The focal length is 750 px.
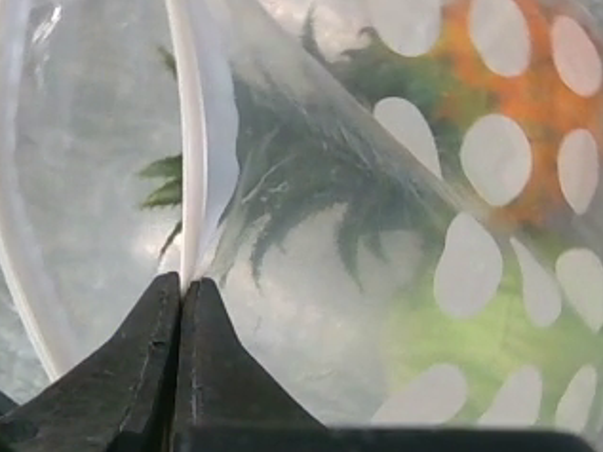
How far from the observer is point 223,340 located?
0.107 meters

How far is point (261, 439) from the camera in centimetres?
3.4

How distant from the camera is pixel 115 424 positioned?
0.251 feet

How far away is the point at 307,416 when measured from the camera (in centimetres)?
8.3

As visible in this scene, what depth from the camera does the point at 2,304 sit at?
1.496 feet

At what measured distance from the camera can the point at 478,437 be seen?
0.117 ft

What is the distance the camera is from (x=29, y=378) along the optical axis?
45.2 centimetres

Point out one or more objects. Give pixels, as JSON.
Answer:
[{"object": "zipper", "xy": [10, 73]}]
